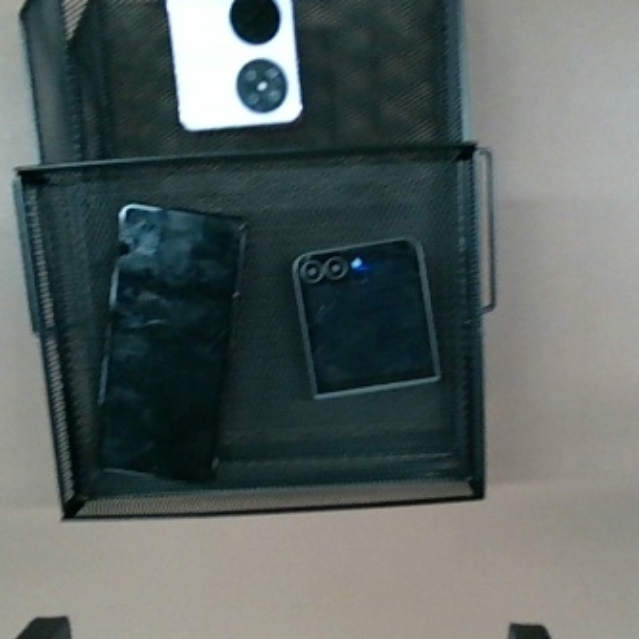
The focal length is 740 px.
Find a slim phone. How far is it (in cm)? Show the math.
Location: (180, 255)
Opposite edges: (151, 472), (184, 210)
Span in pixels = √((184 − 151)² + (472 − 210)²) = 264 px
Physical span ≈ 15.6 cm
Depth = focal length × physical span ÷ span in pixels = 740 × 15.6 ÷ 264 = 43.7 cm
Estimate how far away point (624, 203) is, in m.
0.54
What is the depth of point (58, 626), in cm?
14.3
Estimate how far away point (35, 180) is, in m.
0.40
